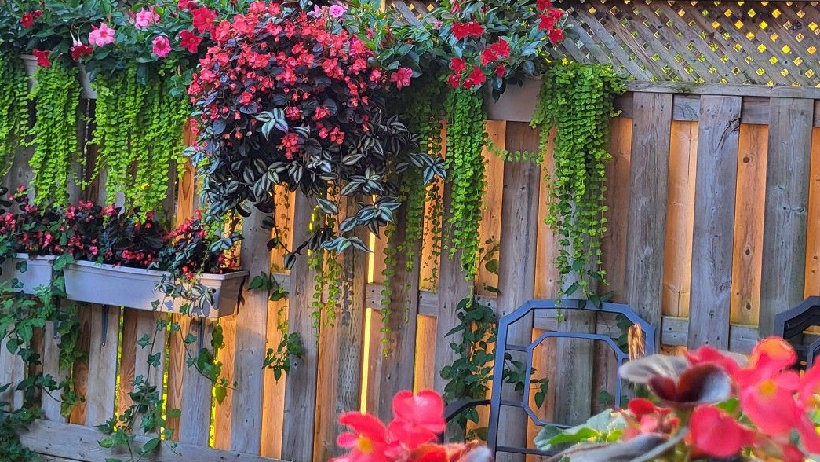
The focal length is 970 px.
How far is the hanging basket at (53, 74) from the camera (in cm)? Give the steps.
Edge pixels: (21, 55), (95, 97)
Real size ≈ 29.4 cm
Size in pixels = √((95 - 21)² + (97 - 55)²) = 85 px
Distance = focal length · real size / size in pixels = 970 · 29.4 / 85 = 335.5 cm
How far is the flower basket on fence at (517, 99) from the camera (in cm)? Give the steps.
Edge pixels: (485, 99), (538, 99)
Real size ≈ 16.0 cm
Size in pixels = 538 - 485 = 53 px
Distance = focal length · real size / size in pixels = 970 · 16.0 / 53 = 292.8 cm
